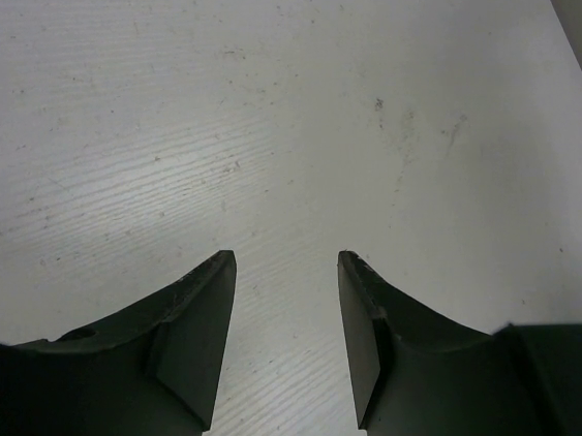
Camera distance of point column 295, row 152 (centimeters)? 24.9 centimeters
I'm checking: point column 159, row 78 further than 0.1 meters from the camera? yes
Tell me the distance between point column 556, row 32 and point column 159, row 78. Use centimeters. 50.8 centimeters
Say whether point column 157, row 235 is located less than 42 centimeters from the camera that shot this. yes
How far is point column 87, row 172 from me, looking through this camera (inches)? 7.4 inches
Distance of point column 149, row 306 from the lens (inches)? 3.7 inches
